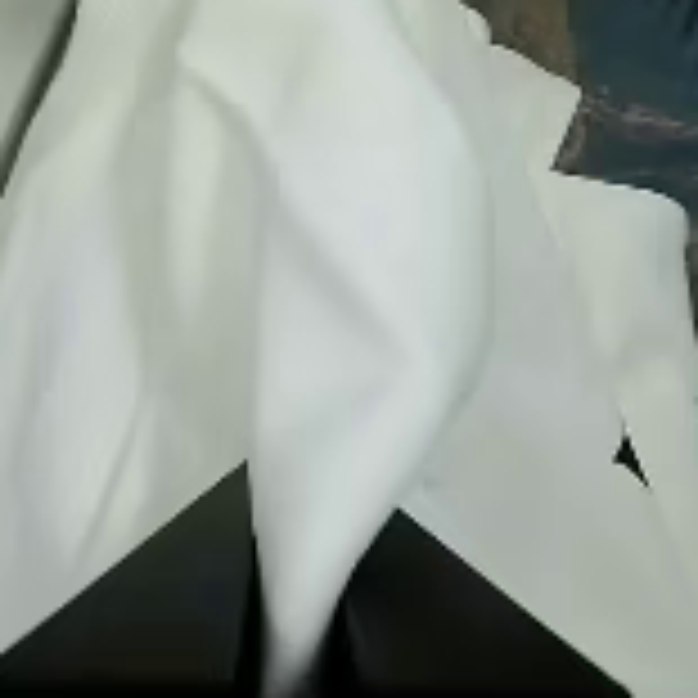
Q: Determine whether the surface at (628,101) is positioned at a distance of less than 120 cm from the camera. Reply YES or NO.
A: YES
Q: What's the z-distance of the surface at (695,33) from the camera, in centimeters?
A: 62.7 cm, roughly.
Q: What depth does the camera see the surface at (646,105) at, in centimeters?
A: Roughly 58.2 cm from the viewpoint.
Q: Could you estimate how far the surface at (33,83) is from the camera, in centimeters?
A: Its depth is about 56.1 cm.
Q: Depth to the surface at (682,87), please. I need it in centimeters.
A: Somewhere near 59.5 cm.
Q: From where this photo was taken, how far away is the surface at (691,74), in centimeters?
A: It's roughly 60.4 cm from the lens.
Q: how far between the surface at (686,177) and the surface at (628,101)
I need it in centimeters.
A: Estimated: 6.1 cm.
